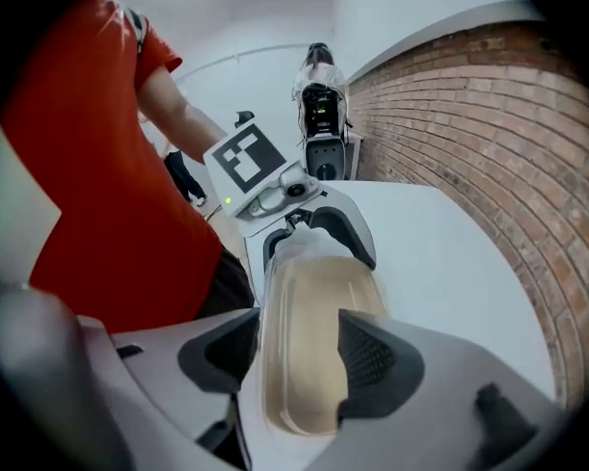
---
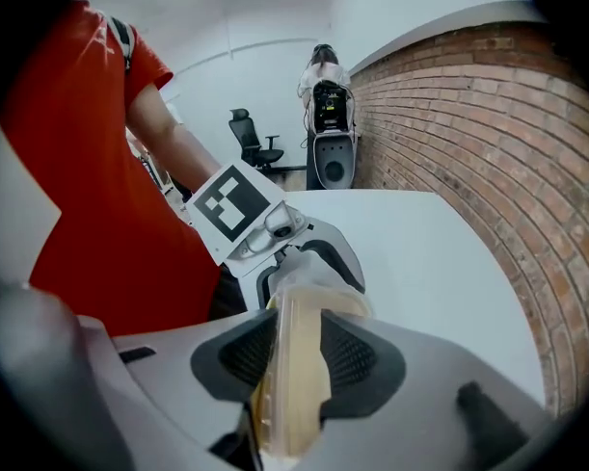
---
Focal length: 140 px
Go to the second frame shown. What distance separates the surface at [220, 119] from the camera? 2079 mm
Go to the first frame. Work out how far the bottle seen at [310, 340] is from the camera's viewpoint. 141 mm
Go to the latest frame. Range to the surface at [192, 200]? 117 mm
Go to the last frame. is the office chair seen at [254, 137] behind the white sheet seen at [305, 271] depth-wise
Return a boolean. true
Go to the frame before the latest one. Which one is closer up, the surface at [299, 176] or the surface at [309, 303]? the surface at [299, 176]
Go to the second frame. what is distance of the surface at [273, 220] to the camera 135 mm
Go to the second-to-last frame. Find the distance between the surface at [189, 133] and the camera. 194 mm
